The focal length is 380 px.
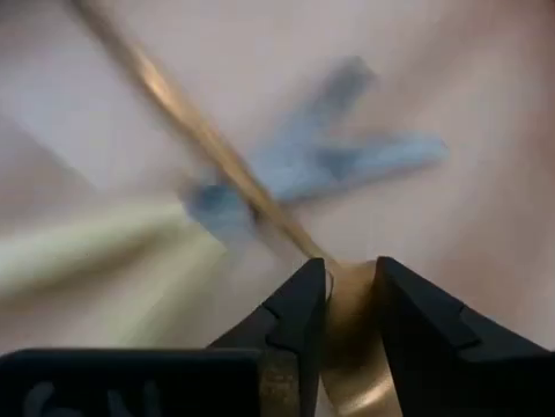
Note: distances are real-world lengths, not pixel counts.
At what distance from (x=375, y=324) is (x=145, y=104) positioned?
109 mm

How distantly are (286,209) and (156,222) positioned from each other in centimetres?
4.4

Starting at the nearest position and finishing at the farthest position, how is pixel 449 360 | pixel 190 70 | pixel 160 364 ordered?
pixel 160 364 → pixel 449 360 → pixel 190 70

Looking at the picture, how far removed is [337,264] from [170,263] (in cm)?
5.6

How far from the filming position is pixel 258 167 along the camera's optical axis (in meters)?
0.139

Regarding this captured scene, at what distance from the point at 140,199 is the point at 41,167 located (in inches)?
1.22

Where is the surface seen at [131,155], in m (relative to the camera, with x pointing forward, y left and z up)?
(0.133, 0.049, 0.018)

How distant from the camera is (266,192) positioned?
0.450 ft

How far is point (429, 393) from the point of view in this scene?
0.067m

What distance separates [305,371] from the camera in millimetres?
70

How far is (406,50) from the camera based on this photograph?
15.2cm

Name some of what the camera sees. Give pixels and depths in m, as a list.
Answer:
- bowl (346, 337): 0.113 m

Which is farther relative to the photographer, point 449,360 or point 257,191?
point 257,191

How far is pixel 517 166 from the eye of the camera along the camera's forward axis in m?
0.142

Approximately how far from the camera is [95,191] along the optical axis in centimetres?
12.8

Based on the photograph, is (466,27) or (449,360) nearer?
(449,360)

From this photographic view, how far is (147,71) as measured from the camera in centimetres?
14.3

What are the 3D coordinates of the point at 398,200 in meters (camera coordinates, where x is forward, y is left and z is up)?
(0.139, -0.046, 0.003)
